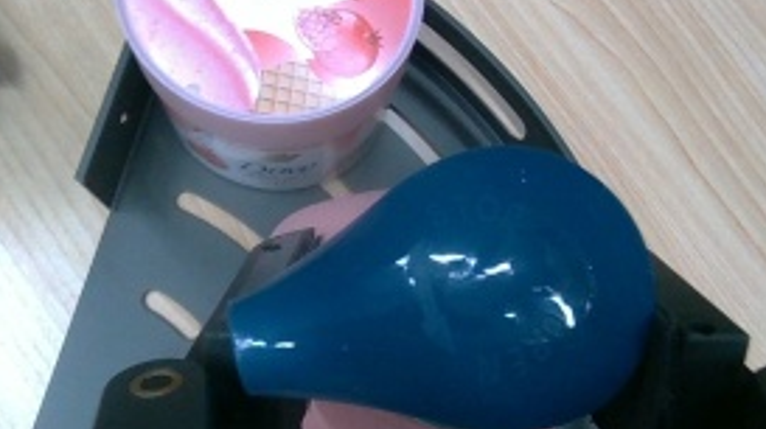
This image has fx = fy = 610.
Q1. Imagine someone sliding the glossy dark blue pear-shaped bulb over to the pink Dove jar. Right or left, in the image?
A1. left

Q2. From this view, does the glossy dark blue pear-shaped bulb appear wider than 0.06 m? (Y/N)
A2. N

Q3. Looking at the frame, which way is the pink Dove jar from the glossy dark blue pear-shaped bulb, up or down?
A3. up

Q4. Relative to where the pink Dove jar is, is the glossy dark blue pear-shaped bulb farther from the lens or closer to it?
A4. closer

